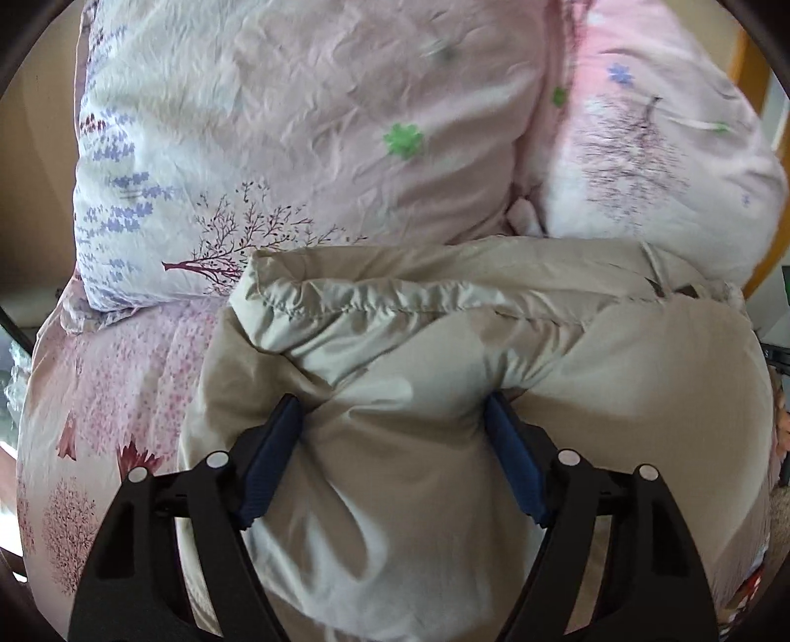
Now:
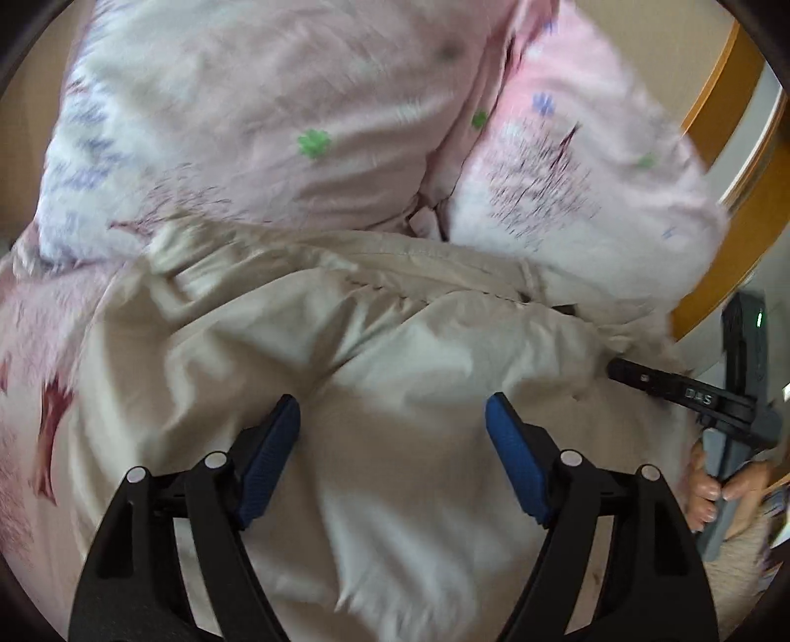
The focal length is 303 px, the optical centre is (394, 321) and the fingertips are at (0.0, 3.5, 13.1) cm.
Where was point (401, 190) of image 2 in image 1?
[498, 182]
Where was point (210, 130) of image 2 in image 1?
[272, 139]
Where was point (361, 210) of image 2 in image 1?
[466, 209]
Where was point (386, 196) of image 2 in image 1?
[487, 191]
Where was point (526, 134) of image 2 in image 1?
[610, 109]
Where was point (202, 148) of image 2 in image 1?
[267, 161]
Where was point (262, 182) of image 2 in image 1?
[349, 193]
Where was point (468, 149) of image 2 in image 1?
[554, 130]
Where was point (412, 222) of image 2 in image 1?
[509, 217]
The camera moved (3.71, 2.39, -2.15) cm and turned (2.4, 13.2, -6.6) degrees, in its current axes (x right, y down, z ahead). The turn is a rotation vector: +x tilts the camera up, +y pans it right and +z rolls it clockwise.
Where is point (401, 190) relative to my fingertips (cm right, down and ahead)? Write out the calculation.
In image 1: (498, 182)
Lens distortion: too large to triangulate
Depth by eye ≈ 25.1 cm
Right of the camera ≈ 0.7 cm
Down from the camera ≈ -11.7 cm
Offset = (right, down, depth) - fingertips = (0.7, -11.7, 25.1) - (0.0, 3.5, 13.1) = (0.7, -15.2, 12.0) cm
Is that point where the fingertips would close? no
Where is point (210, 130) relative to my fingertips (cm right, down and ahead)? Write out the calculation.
In image 1: (272, 139)
Lens distortion: too large to triangulate
Depth by eye ≈ 14.6 cm
Right of the camera ≈ -12.5 cm
Down from the camera ≈ -13.0 cm
Offset = (right, down, depth) - fingertips = (-12.5, -13.0, 14.6) - (0.0, 3.5, 13.1) = (-12.5, -16.5, 1.5) cm
Is that point where the fingertips would close? no
